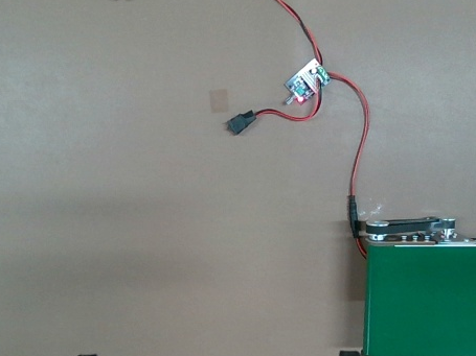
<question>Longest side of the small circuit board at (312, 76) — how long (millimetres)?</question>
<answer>63 millimetres.</answer>
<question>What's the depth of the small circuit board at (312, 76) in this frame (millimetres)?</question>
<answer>523 millimetres.</answer>
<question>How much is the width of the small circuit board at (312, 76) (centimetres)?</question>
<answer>3.4 centimetres.</answer>
